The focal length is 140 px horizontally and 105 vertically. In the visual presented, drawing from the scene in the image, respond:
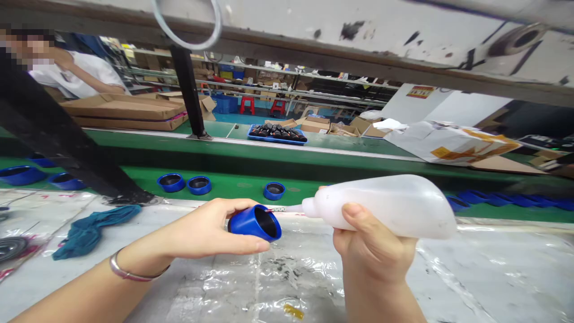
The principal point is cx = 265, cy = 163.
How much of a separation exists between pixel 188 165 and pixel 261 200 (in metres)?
0.353

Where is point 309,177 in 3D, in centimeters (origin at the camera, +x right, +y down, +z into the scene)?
(20.4, 8.7, 65.9)

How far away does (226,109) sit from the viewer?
10.990 ft

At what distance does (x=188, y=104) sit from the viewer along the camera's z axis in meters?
0.526

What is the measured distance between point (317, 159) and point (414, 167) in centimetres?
55.8

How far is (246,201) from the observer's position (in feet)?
0.658

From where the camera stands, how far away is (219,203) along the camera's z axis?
0.583 feet

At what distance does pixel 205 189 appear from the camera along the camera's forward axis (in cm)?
40.1

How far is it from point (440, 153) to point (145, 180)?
53.19 inches

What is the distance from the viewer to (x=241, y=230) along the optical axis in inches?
6.46

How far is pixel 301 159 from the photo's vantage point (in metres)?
0.675

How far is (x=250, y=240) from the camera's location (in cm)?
14.3

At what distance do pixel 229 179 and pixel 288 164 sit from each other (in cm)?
29.2

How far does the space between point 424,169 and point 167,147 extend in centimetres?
127.3

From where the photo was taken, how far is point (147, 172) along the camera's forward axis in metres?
0.471

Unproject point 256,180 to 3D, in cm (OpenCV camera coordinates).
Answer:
(-3.2, 7.6, 47.7)

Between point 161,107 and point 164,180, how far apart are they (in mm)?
686

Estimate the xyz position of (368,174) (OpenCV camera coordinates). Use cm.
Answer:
(52.5, 7.8, 72.8)
